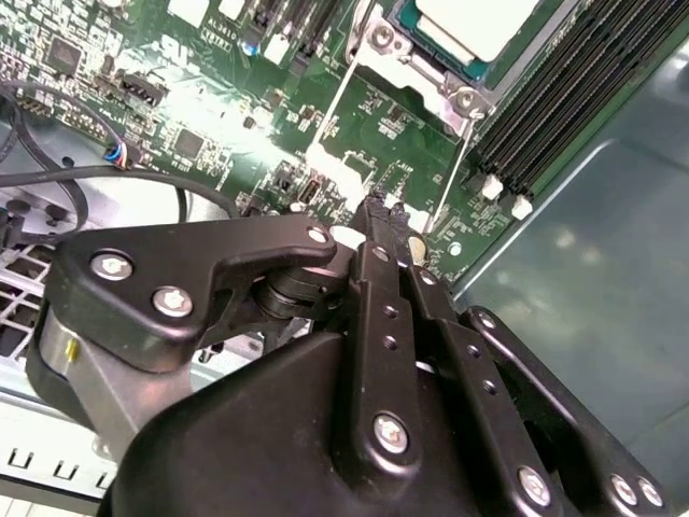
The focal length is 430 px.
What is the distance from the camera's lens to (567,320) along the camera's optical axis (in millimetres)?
177

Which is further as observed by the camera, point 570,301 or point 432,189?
point 432,189

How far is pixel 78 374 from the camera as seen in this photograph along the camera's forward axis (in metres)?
0.07

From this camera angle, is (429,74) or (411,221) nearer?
(429,74)

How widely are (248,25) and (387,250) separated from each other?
0.335 feet

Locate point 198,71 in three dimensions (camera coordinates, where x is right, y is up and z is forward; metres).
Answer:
(-0.062, 0.079, 0.183)

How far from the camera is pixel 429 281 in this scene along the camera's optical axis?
0.418 feet

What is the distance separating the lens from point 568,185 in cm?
21.0

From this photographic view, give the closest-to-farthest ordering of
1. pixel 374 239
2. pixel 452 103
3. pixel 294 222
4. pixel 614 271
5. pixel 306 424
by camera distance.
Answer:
pixel 306 424, pixel 294 222, pixel 374 239, pixel 614 271, pixel 452 103

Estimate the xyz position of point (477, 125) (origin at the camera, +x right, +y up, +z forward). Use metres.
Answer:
(0.064, 0.062, 0.202)

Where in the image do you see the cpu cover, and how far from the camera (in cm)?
(437,54), 18.0 cm

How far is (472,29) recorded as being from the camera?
0.565ft

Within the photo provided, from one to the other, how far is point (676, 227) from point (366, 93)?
5.24 inches

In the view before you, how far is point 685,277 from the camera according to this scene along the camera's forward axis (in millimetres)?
144

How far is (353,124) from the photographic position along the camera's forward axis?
0.20 m

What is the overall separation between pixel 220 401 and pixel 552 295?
0.17 metres

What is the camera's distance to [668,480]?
0.401ft

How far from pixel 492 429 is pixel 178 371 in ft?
0.18
